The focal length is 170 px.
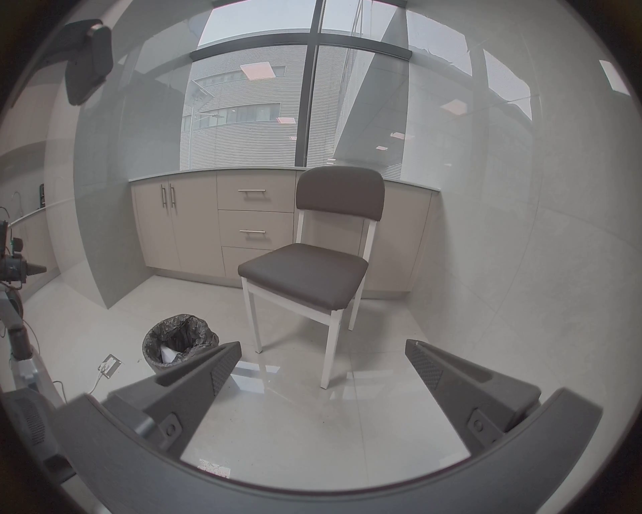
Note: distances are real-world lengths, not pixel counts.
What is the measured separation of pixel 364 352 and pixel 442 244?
2.256 ft

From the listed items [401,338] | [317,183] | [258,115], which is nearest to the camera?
[317,183]

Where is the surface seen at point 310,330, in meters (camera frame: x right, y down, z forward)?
(-0.057, 0.383, 0.879)

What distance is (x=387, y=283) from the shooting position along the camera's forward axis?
3.492 ft

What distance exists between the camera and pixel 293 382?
23.55 inches

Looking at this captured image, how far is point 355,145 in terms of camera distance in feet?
3.94

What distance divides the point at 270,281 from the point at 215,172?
76.0 cm

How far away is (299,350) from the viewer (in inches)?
29.59

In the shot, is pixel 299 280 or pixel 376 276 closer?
pixel 299 280

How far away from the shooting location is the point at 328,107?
3.457 feet

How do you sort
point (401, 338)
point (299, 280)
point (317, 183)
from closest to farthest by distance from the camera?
point (299, 280) < point (317, 183) < point (401, 338)

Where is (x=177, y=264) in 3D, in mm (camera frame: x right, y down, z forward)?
(-1036, 45, 1022)

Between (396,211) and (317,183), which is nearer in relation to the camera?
(317,183)

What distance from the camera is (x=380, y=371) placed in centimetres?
66.4

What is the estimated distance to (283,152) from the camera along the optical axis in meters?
1.22

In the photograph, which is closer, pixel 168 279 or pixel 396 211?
pixel 396 211

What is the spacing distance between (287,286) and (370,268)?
697mm

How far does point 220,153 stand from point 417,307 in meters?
1.91

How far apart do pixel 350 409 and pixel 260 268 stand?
604 millimetres

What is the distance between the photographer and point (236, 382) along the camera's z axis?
21.93 inches

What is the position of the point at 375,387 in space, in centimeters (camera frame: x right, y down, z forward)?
(22.3, 53.2, 59.3)

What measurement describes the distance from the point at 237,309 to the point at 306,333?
17.70 inches

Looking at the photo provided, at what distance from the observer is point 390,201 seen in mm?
862
